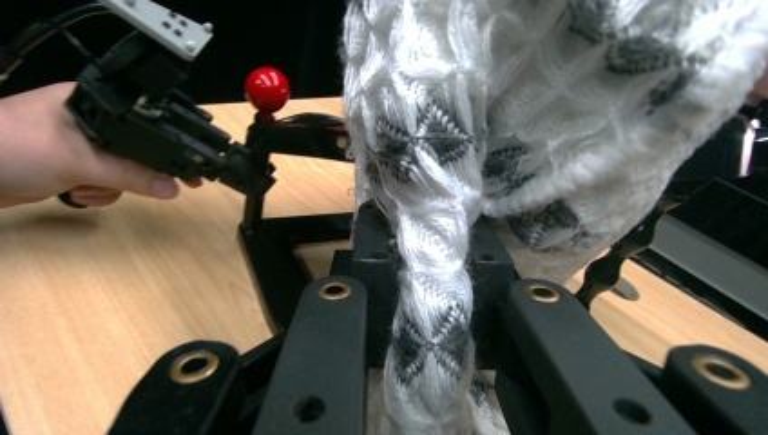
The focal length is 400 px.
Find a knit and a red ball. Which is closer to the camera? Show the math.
Knit: at (544, 109), depth: about 8.5 cm
Red ball: at (268, 87), depth: about 28.6 cm
Compare the depths: 8.5 < 28.6
Closer: knit
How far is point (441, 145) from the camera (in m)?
0.08
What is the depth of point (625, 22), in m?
0.07
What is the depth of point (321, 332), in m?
0.06
